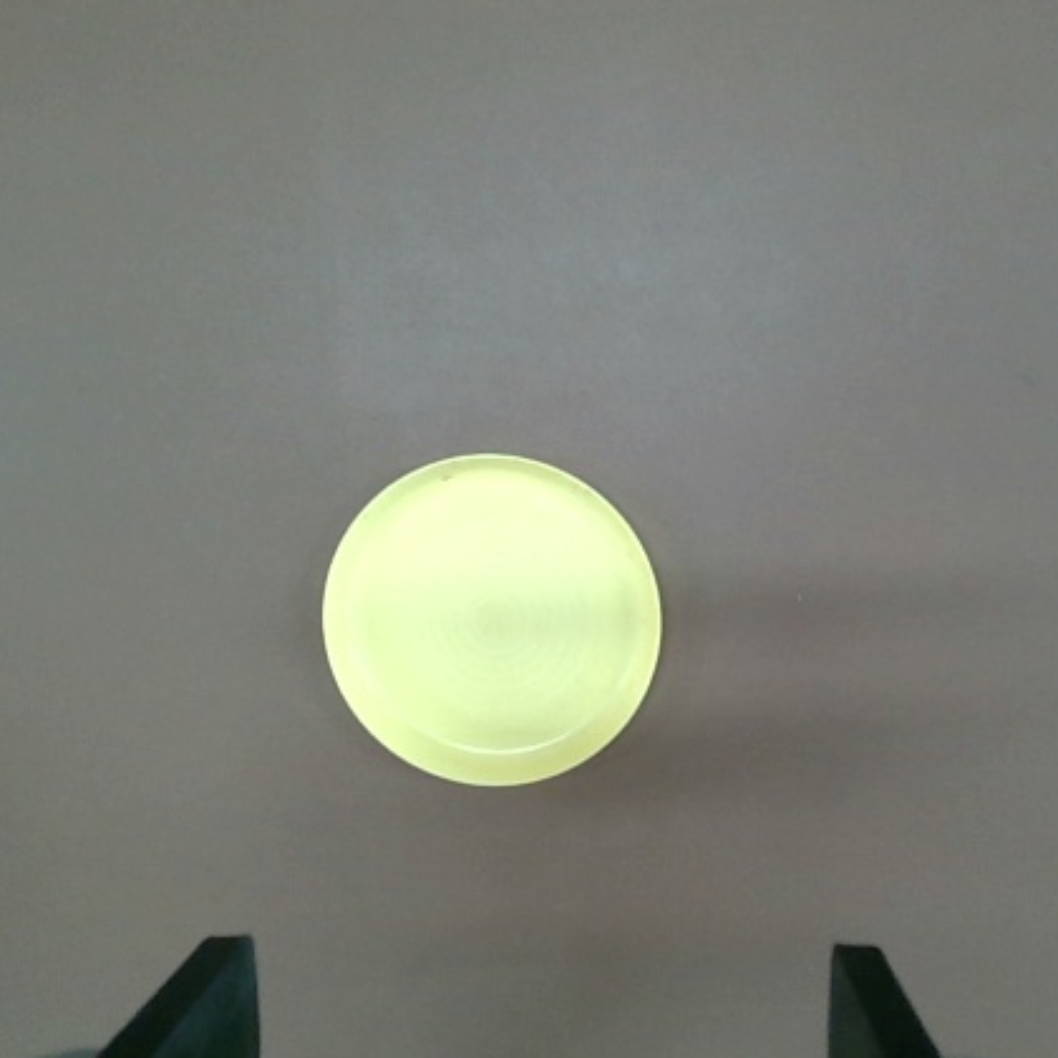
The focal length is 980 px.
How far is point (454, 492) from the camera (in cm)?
53.8
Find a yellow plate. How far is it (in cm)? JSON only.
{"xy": [494, 618], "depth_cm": 55.1}
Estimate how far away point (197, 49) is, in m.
0.502
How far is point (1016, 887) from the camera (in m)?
0.580
